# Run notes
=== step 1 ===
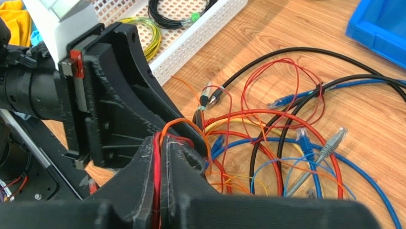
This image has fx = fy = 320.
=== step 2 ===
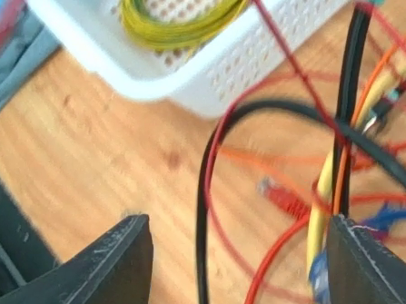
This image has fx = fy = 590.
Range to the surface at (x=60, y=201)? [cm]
I'd say 47.9 cm.
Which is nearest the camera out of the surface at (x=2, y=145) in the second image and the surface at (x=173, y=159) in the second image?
Pretty sure it's the surface at (x=173, y=159) in the second image.
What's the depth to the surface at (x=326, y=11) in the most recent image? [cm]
About 44.1 cm from the camera.
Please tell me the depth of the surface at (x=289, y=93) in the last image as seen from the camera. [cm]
I'd say 44.4 cm.
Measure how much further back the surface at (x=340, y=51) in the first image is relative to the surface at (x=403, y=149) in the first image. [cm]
The surface at (x=340, y=51) in the first image sits 8.1 cm further back.
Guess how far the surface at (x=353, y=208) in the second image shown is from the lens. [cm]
38.3 cm from the camera.
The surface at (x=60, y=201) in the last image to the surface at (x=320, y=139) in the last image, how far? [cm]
Best guess: 21.4 cm.
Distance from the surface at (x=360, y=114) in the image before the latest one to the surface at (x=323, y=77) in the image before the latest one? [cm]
About 7.8 cm, straight-line.
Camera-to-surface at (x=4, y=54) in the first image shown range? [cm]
About 22.3 cm from the camera.
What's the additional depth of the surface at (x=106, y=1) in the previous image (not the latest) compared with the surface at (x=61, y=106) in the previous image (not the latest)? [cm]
by 40.2 cm
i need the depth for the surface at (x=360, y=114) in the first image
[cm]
48.5 cm or so.
